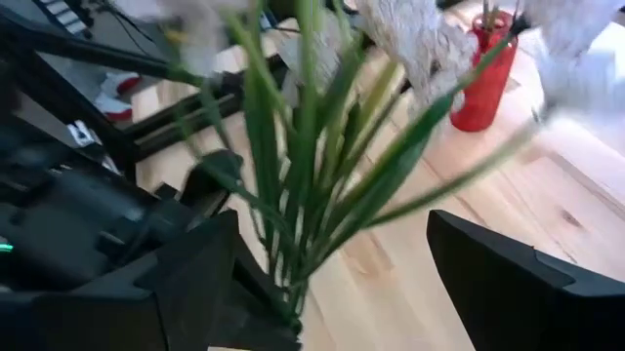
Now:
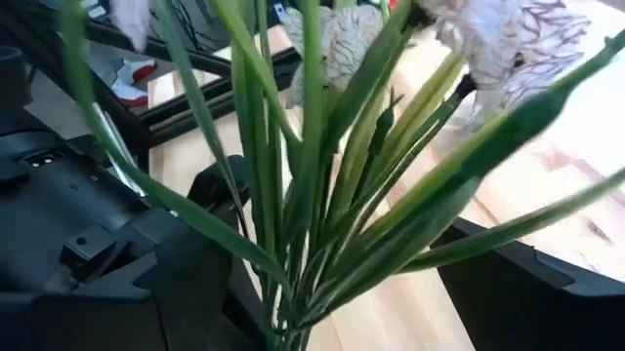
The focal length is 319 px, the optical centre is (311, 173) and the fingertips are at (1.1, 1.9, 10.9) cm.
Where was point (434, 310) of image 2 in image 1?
[422, 307]
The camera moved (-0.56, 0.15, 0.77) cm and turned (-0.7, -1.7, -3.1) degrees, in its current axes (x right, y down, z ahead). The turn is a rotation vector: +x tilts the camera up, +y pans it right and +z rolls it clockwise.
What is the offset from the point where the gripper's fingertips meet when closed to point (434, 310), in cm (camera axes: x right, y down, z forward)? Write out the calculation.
Match in image 1: (422, 307)
Lens distortion: small
Without the rotation = (422, 307) rotated by (0.7, 1.7, 3.1) degrees = (425, 310)
Shift in x = 425 - 434 = -9 px, too small to triangulate
Estimated depth ~ 28.4 cm
Right of the camera ~ 11.0 cm
Down from the camera ~ 12.4 cm
From the fingertips = (right, down, depth) - fingertips = (11.0, 12.4, 28.4) - (1.1, 1.9, 10.9) = (9.9, 10.5, 17.5) cm
If I closed now, would that point be between the fingertips? no
